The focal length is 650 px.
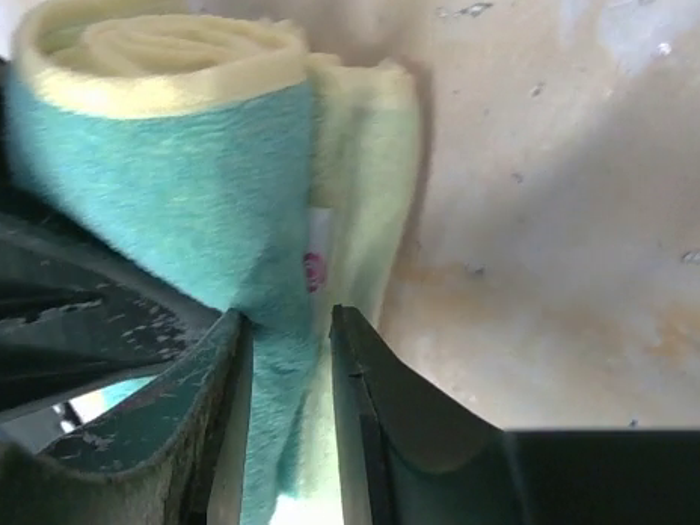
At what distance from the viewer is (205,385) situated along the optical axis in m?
0.095

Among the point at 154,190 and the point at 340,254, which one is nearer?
the point at 154,190

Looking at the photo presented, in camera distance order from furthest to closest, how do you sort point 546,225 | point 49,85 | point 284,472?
point 284,472 > point 546,225 > point 49,85

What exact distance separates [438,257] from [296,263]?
3.2 centimetres

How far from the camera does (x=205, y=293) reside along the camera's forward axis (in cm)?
13.2

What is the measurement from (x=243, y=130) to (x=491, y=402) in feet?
0.270

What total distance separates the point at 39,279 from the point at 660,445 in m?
0.119

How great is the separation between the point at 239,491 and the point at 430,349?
0.055 m

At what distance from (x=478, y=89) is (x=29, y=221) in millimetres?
90

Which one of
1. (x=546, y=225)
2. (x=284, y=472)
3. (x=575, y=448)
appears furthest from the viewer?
(x=284, y=472)

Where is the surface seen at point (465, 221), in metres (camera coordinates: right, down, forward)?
(0.024, -0.009, 0.140)

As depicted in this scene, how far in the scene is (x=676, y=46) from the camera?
107 mm

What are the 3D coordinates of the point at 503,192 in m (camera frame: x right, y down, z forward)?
(0.031, -0.014, 0.133)

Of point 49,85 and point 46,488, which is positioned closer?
point 46,488

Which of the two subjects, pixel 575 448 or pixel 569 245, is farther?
pixel 569 245

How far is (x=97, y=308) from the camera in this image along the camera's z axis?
0.133 m

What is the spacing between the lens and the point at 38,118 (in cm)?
11.2

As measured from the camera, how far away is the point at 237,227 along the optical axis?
12.4 centimetres

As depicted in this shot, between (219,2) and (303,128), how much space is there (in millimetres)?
61

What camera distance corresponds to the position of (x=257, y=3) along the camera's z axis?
0.508ft

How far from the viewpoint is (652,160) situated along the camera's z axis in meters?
0.115

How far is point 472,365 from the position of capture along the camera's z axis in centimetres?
15.0

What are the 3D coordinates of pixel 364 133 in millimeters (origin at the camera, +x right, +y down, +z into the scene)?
(3, -27, 134)
